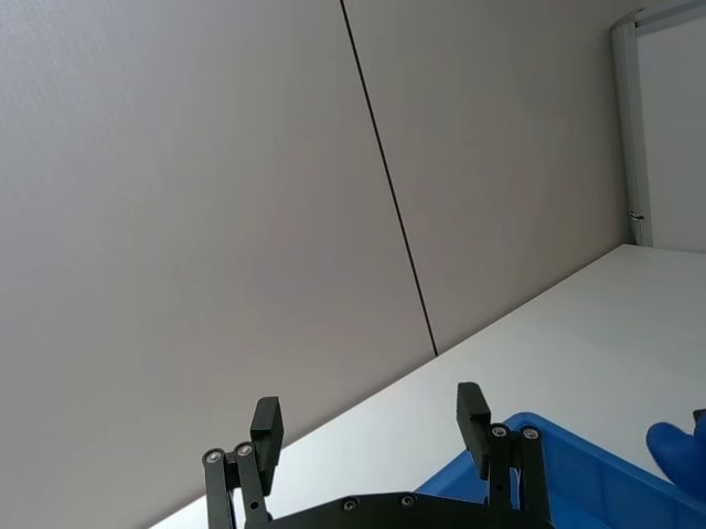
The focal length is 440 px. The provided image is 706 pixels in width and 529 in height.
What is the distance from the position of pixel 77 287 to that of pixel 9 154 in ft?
0.41

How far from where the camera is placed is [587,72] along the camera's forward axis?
0.65 metres

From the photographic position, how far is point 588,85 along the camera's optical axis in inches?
25.96

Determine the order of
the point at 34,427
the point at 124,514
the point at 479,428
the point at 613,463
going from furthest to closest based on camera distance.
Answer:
the point at 124,514, the point at 34,427, the point at 613,463, the point at 479,428

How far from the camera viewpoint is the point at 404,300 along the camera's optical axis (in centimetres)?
57.4

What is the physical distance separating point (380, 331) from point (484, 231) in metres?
0.21

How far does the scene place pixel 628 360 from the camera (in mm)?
489

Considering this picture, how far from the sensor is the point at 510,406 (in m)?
0.48

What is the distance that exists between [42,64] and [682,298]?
75.7 centimetres

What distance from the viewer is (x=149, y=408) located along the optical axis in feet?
1.44

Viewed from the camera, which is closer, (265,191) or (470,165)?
(265,191)

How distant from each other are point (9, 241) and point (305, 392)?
334mm

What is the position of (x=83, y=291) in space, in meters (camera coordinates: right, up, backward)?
(-0.253, -0.031, -0.402)

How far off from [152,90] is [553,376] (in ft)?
1.71

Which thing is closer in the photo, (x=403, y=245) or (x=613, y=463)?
(x=613, y=463)

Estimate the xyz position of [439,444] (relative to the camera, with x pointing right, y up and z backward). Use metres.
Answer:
(0.089, -0.196, -0.453)

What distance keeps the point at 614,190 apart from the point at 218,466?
77.8 cm

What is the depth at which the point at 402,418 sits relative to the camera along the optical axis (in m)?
0.51

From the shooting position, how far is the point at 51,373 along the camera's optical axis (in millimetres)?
394

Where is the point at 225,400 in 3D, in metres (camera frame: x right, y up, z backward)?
(-0.143, -0.158, -0.479)

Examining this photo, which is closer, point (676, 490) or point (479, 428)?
point (479, 428)

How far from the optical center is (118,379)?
0.42 m

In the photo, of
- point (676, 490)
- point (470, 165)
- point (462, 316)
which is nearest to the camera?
point (676, 490)
